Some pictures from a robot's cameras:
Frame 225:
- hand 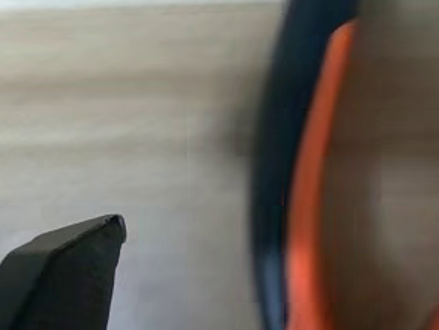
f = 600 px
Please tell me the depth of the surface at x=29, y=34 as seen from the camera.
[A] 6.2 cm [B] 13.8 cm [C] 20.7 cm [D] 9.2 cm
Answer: B
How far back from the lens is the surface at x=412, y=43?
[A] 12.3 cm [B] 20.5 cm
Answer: A
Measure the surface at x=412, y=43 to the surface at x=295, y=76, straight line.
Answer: 3.0 cm
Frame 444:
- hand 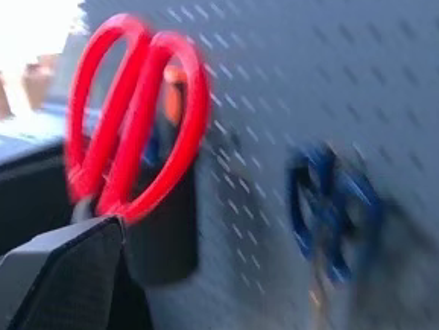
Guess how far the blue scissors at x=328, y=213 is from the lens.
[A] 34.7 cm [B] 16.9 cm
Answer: A
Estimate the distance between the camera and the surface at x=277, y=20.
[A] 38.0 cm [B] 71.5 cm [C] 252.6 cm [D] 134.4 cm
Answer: A
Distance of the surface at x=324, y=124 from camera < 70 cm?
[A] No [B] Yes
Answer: B
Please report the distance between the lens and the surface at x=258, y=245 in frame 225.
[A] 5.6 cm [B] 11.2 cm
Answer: B
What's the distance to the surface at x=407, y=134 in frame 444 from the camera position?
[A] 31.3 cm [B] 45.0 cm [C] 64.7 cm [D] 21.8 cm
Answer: A
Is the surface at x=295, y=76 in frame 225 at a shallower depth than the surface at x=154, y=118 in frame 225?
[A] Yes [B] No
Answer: A
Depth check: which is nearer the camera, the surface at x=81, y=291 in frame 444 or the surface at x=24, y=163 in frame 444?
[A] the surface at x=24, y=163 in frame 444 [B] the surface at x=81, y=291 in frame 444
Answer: B
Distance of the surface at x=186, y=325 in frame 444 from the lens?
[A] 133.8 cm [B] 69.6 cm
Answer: B
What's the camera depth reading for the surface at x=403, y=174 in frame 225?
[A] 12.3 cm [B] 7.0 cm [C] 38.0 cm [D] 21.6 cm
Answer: A
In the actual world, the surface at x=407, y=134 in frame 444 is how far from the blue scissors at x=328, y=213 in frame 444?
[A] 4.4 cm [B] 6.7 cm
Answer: B
